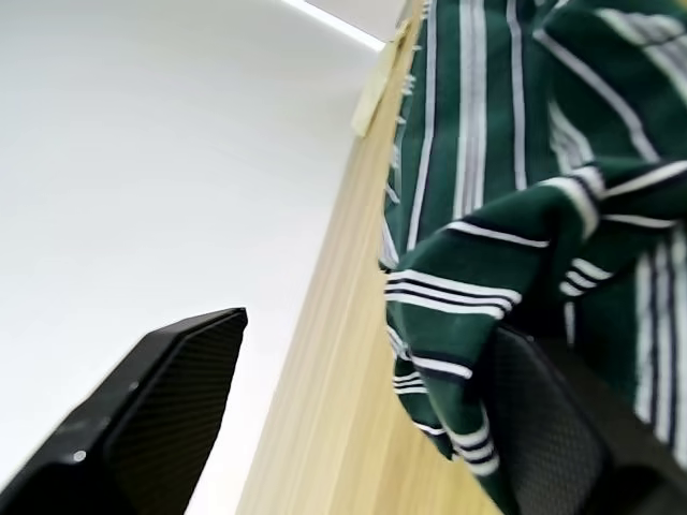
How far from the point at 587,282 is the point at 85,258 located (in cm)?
69.6

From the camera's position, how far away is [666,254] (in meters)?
0.081

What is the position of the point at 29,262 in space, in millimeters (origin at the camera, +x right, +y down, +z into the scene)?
(-523, -27, 531)

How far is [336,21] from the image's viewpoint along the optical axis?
83.4 cm

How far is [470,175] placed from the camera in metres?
0.125

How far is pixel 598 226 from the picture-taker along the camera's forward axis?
0.080 meters

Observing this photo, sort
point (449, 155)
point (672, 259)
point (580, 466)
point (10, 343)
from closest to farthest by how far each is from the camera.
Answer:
point (580, 466) → point (672, 259) → point (449, 155) → point (10, 343)

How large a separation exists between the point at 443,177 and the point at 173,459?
0.125 m

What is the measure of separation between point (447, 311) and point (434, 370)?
1.6 cm

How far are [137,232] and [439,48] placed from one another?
61.5 centimetres

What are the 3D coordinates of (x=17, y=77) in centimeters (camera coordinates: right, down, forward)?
(-61.1, -37.2, 58.2)

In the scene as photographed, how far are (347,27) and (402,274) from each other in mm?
986

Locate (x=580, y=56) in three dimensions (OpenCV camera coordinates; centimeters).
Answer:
(7.1, -6.8, 9.9)

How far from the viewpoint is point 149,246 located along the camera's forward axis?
0.599 metres

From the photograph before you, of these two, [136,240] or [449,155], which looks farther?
[136,240]

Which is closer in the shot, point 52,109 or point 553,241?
point 553,241

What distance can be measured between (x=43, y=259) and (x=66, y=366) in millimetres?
182

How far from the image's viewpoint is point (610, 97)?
0.318 feet

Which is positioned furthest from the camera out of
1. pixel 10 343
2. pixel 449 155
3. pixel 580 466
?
pixel 10 343

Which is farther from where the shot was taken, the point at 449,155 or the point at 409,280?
the point at 449,155

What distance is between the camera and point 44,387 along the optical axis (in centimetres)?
51.5

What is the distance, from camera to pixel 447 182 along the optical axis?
0.130m

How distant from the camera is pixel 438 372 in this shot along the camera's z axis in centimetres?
8.5
